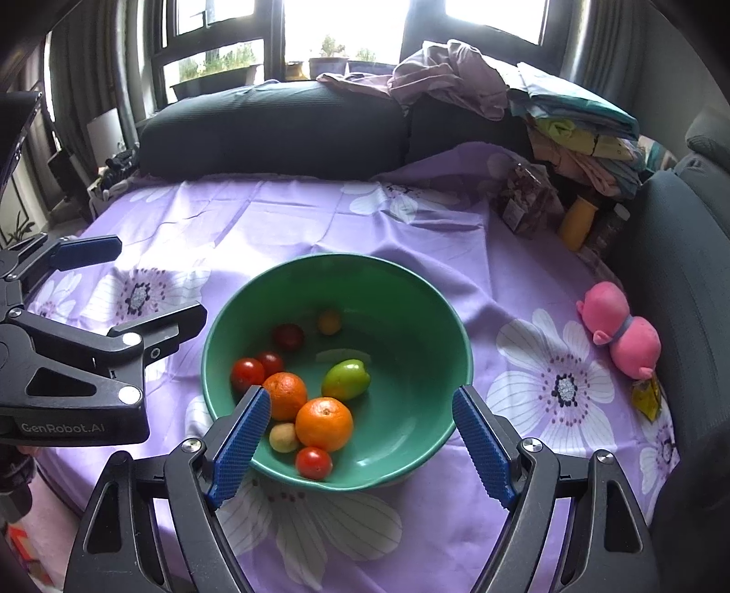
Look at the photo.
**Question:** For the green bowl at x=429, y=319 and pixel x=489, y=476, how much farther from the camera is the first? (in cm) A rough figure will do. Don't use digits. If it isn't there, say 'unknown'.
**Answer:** seventeen centimetres

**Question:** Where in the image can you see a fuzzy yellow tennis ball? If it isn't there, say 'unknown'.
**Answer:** unknown

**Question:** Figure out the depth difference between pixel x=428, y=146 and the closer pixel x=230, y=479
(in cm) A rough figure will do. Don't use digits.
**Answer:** forty-three centimetres

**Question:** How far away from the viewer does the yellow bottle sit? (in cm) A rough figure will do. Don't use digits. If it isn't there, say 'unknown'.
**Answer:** forty-five centimetres

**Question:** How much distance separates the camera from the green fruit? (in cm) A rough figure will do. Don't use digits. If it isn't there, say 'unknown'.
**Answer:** twenty-three centimetres

